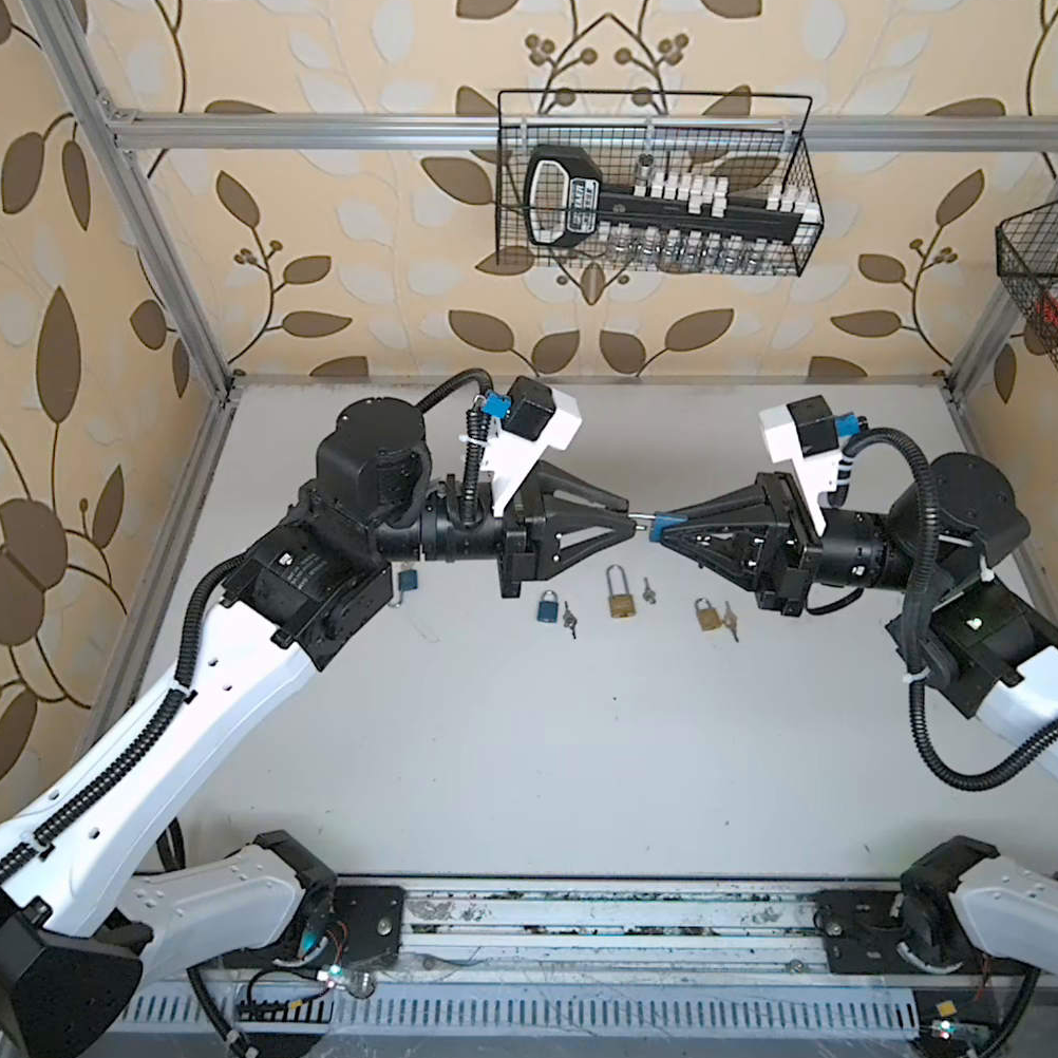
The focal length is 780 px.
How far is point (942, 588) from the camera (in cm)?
51.7
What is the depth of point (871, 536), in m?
0.555
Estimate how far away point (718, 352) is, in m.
1.223
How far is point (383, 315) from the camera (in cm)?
117.5
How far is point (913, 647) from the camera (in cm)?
53.3
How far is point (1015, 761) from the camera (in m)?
0.479
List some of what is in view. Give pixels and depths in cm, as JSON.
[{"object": "large brass padlock", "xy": [622, 604], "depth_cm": 97.2}, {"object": "black socket tool set", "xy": [666, 216], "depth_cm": 84.7}, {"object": "back black wire basket", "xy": [637, 183], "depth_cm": 83.2}]
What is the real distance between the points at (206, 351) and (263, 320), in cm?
10.8
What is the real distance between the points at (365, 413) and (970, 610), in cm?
43.1
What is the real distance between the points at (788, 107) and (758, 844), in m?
0.829
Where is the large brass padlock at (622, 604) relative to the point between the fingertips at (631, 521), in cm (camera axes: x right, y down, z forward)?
3.3, 13.5, 39.0
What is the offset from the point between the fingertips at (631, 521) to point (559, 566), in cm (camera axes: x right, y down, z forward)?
-5.5, 3.1, -1.9
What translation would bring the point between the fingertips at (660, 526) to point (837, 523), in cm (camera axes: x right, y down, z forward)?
12.5, -0.4, -1.9
